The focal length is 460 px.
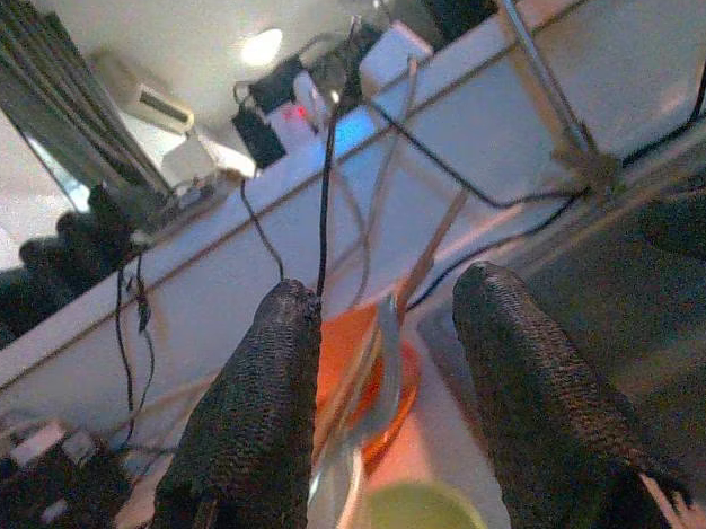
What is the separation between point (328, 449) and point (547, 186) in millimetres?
439

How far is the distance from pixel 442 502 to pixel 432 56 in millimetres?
427

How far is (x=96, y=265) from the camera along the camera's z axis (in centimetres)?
58.2

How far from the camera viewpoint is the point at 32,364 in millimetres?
546

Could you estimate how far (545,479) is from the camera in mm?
62

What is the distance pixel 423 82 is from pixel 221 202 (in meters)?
0.257

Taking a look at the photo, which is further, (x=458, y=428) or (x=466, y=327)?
(x=458, y=428)

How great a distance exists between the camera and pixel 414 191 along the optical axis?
527 millimetres

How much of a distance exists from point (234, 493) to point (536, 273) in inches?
17.44

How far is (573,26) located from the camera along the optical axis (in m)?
0.500

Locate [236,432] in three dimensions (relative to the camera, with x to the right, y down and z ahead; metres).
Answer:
(-0.016, 0.023, 0.061)

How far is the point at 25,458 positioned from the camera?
0.489 meters

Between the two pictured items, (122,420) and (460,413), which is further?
(122,420)

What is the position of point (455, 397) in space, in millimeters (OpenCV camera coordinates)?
(70, 92, 312)

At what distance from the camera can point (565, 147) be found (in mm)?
488

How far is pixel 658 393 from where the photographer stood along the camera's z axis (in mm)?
429

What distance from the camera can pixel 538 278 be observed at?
45.1cm

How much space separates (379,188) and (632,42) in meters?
0.327

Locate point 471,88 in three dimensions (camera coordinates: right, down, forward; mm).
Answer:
(132, -195, 503)

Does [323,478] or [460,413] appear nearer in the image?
[323,478]

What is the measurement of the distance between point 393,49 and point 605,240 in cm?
29.1

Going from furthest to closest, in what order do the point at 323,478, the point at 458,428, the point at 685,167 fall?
the point at 685,167
the point at 458,428
the point at 323,478

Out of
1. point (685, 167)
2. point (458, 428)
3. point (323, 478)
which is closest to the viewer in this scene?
point (323, 478)
